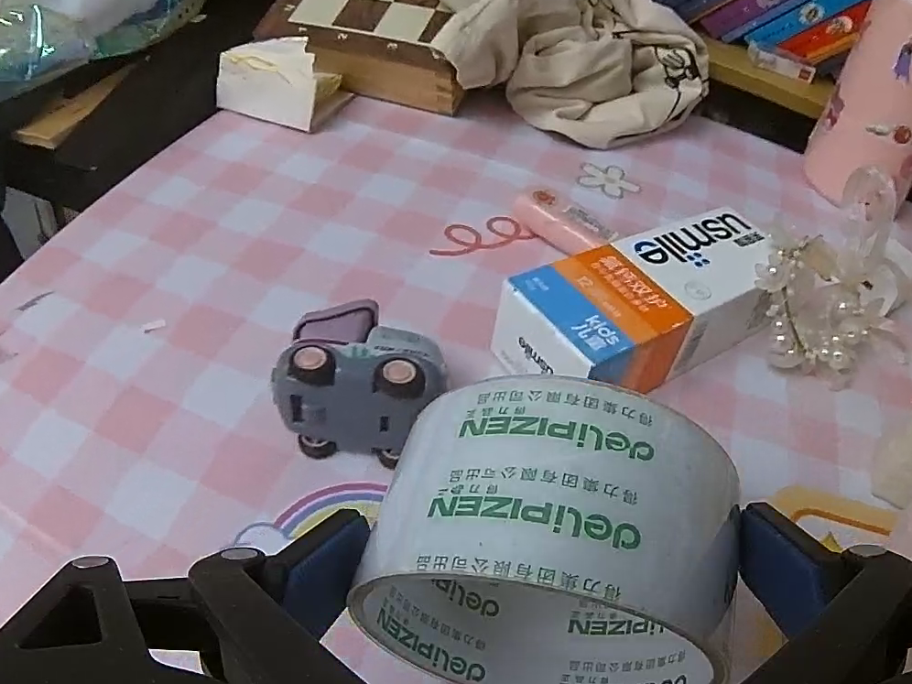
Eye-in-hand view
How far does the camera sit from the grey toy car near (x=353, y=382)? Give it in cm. Approx. 21.1 centimetres.
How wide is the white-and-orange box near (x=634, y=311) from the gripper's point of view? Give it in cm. Approx. 6.3 centimetres.
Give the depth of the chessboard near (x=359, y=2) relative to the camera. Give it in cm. Approx. 39.7 centimetres.
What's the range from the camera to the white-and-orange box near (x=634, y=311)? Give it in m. Approx. 0.262 metres.
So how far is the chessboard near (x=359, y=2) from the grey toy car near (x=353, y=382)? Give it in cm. Approx. 31.1 centimetres.
